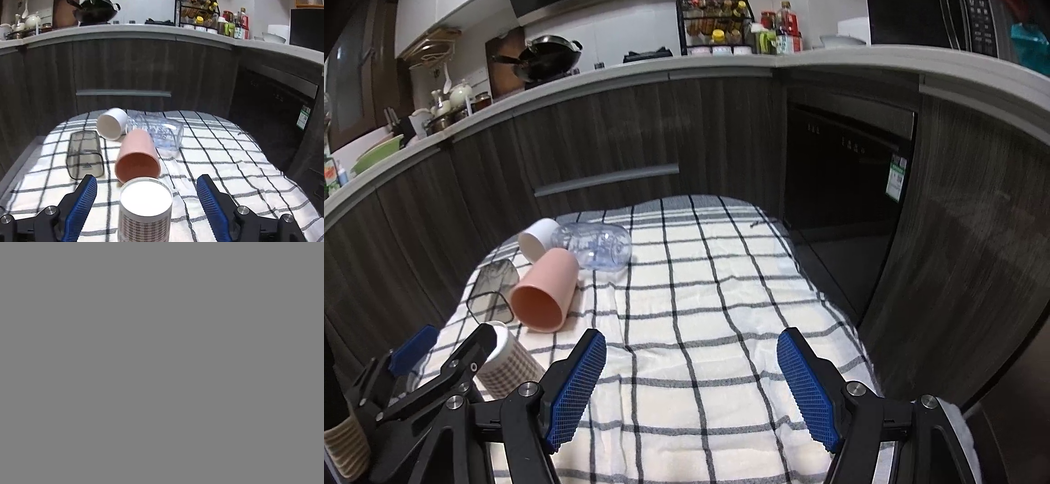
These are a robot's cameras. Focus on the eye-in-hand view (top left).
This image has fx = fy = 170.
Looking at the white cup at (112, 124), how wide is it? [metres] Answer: 0.075 m
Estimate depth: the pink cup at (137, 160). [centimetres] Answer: 27.5 cm
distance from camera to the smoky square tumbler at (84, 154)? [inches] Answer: 10.9 in
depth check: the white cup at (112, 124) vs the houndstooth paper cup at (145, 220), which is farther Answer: The white cup
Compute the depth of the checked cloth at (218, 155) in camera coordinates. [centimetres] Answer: 37.6 cm
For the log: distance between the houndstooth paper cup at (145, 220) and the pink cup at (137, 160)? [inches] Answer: 5.6 in
